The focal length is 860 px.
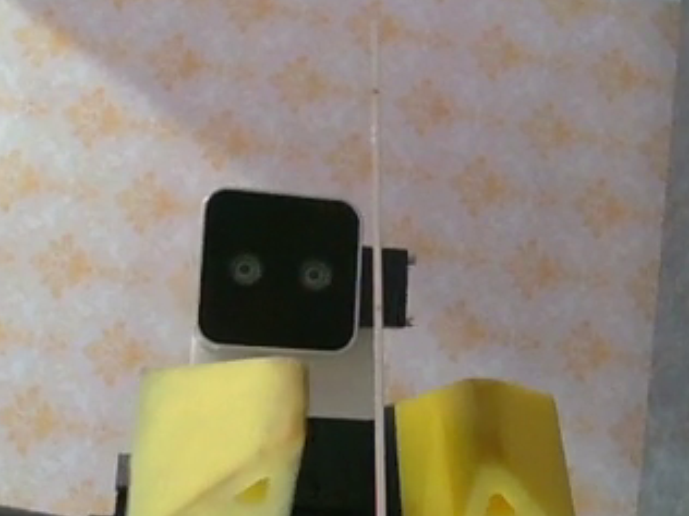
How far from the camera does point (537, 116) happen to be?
0.852 meters

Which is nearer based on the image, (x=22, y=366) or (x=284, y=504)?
(x=284, y=504)

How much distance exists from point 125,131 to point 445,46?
0.324 metres

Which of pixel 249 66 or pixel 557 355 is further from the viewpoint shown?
pixel 249 66

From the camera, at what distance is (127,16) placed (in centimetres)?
85.7

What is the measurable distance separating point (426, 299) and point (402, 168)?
0.428 feet

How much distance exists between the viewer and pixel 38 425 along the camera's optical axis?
0.763 m

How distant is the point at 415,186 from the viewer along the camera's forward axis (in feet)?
2.723

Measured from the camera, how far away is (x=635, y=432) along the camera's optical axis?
2.569 ft

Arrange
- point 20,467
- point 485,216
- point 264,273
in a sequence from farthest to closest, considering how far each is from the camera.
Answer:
point 485,216, point 20,467, point 264,273

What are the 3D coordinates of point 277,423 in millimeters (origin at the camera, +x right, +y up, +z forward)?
(-10, -25, 125)

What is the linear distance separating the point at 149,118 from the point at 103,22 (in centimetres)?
10.8

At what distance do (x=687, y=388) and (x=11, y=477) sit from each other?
57.6 centimetres

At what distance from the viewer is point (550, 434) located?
0.152 m

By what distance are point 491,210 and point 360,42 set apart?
0.211 metres

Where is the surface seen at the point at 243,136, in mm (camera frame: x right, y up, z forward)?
(-96, 115, 834)

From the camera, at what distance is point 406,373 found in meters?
0.788

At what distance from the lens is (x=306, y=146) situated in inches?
32.83

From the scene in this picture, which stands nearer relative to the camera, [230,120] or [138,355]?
[138,355]

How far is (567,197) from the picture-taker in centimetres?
83.4

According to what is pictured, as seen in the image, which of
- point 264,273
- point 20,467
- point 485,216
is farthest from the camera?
point 485,216

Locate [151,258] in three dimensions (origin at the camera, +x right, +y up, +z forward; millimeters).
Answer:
(-178, -1, 802)

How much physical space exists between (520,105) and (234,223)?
2.219ft
